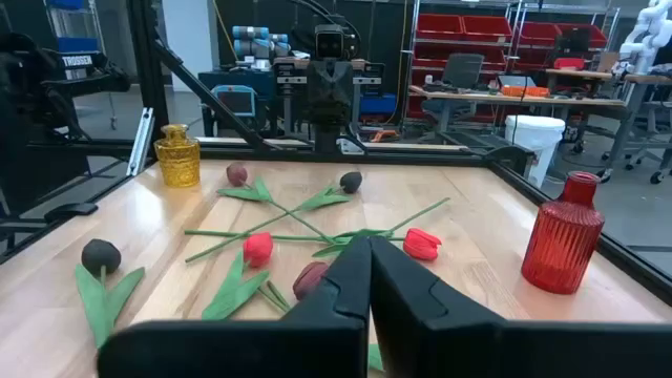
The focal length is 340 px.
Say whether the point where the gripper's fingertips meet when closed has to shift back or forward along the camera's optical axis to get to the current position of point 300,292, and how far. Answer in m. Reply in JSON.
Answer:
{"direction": "forward", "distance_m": 0.222}

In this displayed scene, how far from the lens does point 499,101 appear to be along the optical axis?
10.028 ft

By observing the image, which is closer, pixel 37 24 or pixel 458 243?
pixel 458 243

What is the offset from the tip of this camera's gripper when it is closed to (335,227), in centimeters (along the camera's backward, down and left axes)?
(-37.4, 3.4, 1.4)

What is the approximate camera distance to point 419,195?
602mm

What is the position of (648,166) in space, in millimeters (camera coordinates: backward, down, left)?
(-3763, -271, -3476)

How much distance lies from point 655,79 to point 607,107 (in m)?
0.381

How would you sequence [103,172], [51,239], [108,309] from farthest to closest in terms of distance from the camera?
[103,172], [51,239], [108,309]

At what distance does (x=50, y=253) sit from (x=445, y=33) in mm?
4654

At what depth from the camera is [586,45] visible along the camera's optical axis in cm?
407.8

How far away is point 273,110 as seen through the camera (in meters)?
2.847

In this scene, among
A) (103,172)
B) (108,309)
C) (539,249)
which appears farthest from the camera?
(103,172)

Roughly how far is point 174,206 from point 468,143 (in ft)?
7.211

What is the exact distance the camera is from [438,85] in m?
3.352

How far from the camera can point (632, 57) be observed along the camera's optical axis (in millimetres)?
2971

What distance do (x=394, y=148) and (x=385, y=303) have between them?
75.3 centimetres

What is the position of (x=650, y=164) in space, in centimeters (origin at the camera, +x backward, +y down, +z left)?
(-380.1, -29.8, -353.5)

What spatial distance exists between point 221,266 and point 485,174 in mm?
576

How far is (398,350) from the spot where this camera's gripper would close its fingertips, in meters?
0.040

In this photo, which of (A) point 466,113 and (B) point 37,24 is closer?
(B) point 37,24

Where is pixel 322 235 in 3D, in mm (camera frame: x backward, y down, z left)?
(-449, 59, 20)

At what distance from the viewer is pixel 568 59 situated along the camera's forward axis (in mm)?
3954

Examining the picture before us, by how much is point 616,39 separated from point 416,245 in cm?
558.2

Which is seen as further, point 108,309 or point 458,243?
point 458,243

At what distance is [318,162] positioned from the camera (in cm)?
75.7

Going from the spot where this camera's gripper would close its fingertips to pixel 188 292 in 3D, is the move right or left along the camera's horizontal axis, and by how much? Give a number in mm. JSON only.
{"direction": "left", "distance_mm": 163}

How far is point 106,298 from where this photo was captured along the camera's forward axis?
309 millimetres
